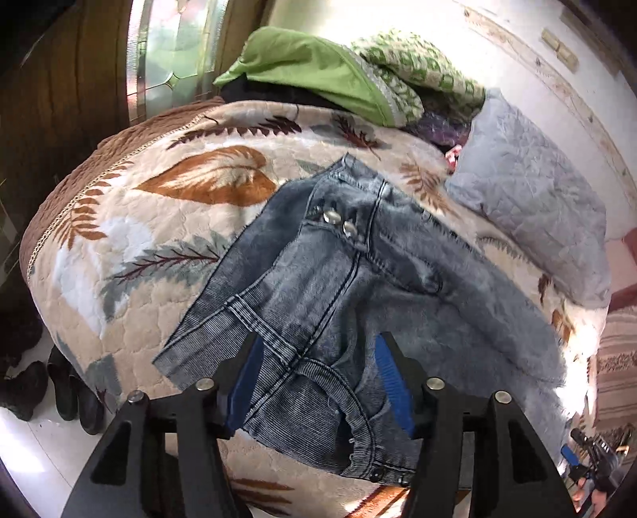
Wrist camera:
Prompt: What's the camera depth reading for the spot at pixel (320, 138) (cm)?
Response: 38.9 cm

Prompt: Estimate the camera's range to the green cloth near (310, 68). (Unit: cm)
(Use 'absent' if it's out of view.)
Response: 35.6 cm

